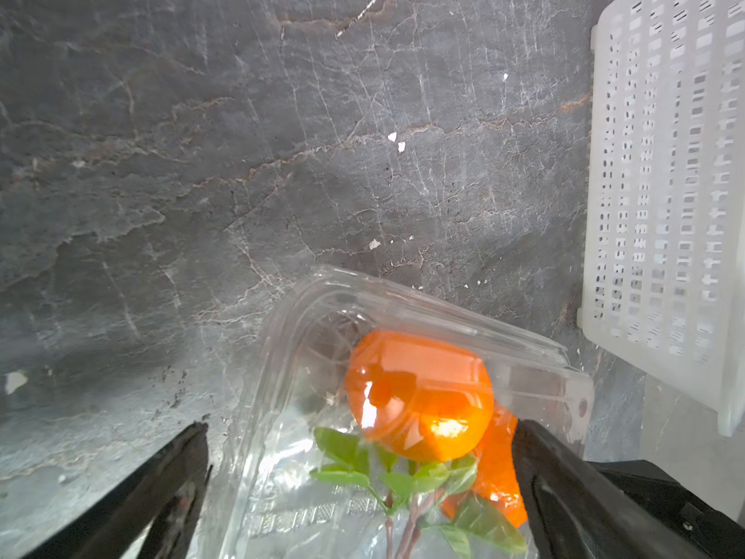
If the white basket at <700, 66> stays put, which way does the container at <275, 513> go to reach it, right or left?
Right
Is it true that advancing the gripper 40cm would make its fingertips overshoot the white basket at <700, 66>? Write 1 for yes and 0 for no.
1
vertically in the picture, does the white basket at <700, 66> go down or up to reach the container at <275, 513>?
Down
